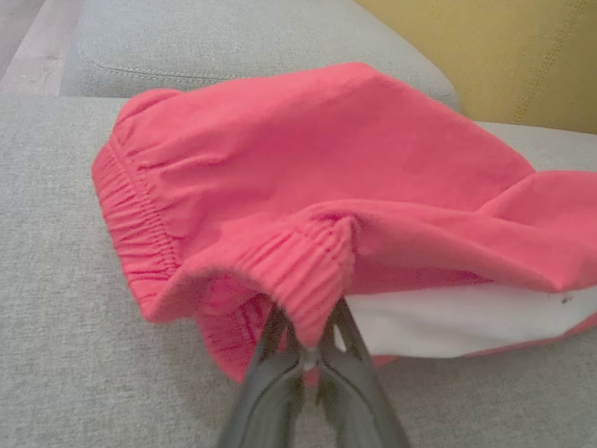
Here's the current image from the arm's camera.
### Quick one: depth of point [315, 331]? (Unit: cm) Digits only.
8

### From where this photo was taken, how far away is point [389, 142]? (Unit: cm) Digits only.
20

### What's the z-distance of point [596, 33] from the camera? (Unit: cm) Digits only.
55

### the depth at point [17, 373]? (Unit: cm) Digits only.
14

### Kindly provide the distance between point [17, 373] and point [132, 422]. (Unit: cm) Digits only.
5

